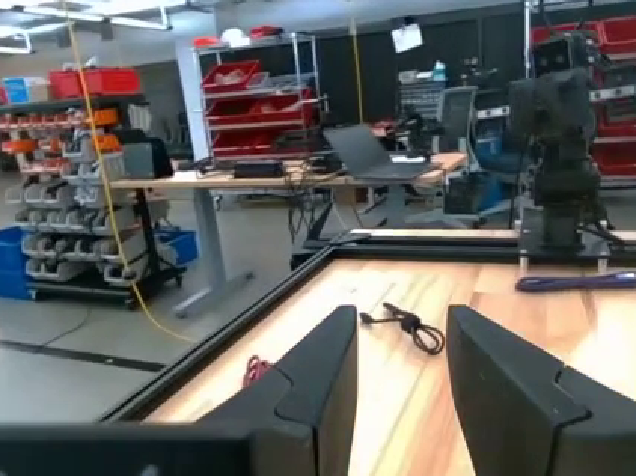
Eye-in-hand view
Operator: In the left-right direction, how far is the black strap at (428, 338) from the fingers? No need to be exact.
Robot: 64 millimeters to the right.
Operator: Estimate the vertical offset, in the gripper's frame, from the end-effector axis to the black strap at (428, 338). No need to be exact.
Robot: 227 millimeters down.
Operator: How far does the arm still need to advance before the fingertips are even with the black strap at (428, 338)? No need to be exact.
Robot: 381 millimeters.
